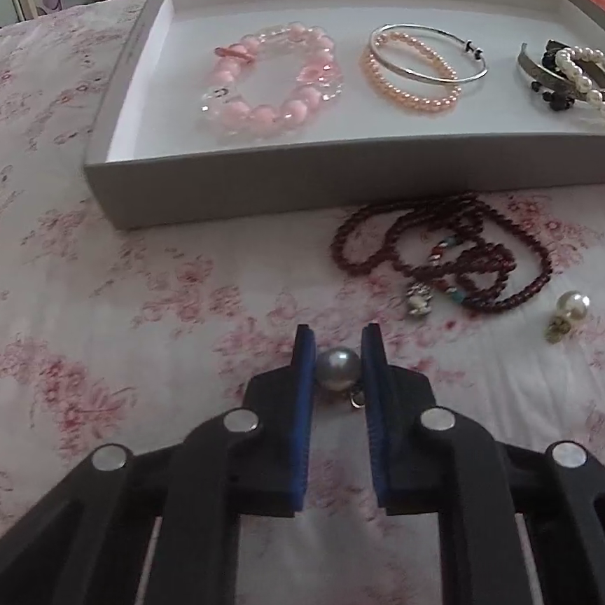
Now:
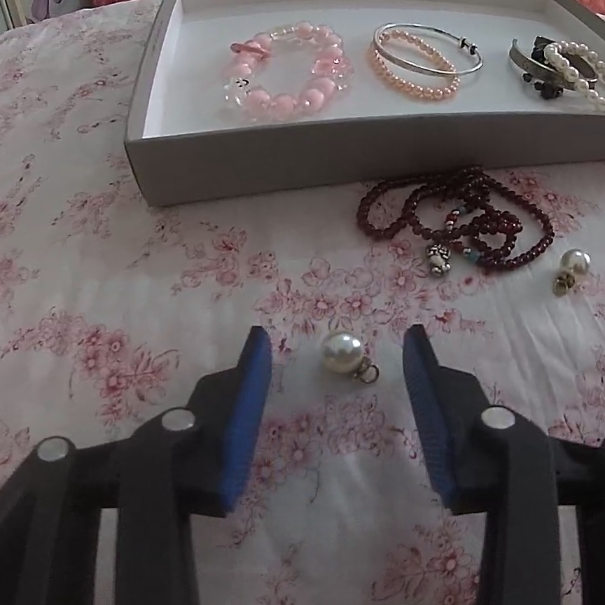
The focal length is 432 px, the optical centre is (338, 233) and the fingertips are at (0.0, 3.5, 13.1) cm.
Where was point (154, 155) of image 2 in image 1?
[115, 177]
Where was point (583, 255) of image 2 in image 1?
[582, 298]
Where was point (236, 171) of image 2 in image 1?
[202, 196]
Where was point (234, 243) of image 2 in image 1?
[199, 274]
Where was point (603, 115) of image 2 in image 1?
out of view
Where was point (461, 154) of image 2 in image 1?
[457, 174]
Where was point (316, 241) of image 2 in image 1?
[285, 275]
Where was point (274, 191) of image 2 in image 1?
[245, 216]
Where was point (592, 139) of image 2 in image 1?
[602, 160]
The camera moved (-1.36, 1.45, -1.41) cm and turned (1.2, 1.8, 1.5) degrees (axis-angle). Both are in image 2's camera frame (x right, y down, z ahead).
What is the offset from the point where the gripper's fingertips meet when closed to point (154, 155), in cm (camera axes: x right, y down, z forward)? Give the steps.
In image 1: (115, 177)
Lens distortion: too large to triangulate
Estimated depth: about 13.9 cm
Right of the camera: about -6.4 cm
Down from the camera: about -2.7 cm
Offset = (right, down, depth) - fingertips = (-6.4, -2.7, 13.9) - (0.0, 3.5, 13.1) = (-6.4, -6.2, 0.8) cm
Is that point where the fingertips would close? no
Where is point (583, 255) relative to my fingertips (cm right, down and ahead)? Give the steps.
In image 1: (582, 298)
Lens distortion: too large to triangulate
Estimated depth: about 14.5 cm
Right of the camera: about 9.3 cm
Down from the camera: about 0.8 cm
Offset = (right, down, depth) - fingertips = (9.3, 0.8, 14.5) - (0.0, 3.5, 13.1) = (9.3, -2.7, 1.4) cm
Is that point where the fingertips would close? no
